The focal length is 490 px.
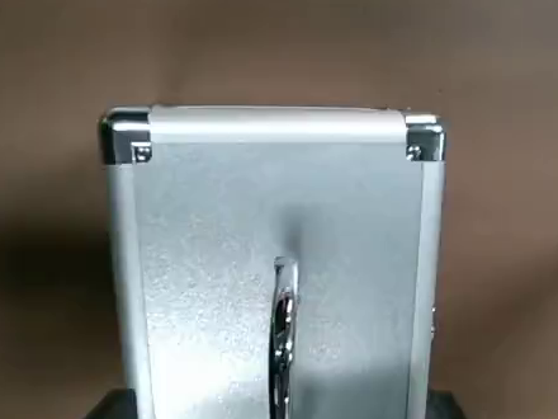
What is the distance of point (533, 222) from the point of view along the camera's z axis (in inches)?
16.07

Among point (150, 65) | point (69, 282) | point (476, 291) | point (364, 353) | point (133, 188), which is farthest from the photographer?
point (476, 291)

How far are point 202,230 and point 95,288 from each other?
0.654 feet

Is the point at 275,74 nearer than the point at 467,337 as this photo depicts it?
Yes

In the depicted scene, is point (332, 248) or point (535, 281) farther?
point (535, 281)

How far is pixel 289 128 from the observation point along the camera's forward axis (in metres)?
0.22

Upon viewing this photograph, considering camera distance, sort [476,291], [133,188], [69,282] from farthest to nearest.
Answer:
[476,291] > [69,282] > [133,188]

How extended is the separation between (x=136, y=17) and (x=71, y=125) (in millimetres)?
87

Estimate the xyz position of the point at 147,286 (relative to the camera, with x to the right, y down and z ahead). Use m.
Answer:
(-0.059, 0.035, 0.225)

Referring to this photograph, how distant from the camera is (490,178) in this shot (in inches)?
15.61

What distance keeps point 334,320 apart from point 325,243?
4.0cm

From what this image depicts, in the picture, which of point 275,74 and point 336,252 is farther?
point 275,74

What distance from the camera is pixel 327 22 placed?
360mm

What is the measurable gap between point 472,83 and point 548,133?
8.1 cm

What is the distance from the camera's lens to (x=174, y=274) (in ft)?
0.74

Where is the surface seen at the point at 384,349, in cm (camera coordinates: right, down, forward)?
(5.5, 7.2, 24.7)

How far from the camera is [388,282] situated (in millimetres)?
239

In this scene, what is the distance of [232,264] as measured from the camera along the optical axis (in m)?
0.23

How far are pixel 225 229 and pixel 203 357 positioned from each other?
0.06 meters

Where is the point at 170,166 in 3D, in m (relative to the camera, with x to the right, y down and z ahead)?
(-0.046, -0.018, 0.216)

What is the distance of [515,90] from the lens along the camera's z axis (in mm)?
384

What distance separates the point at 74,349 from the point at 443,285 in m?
0.31

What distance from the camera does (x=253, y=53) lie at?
1.181 ft
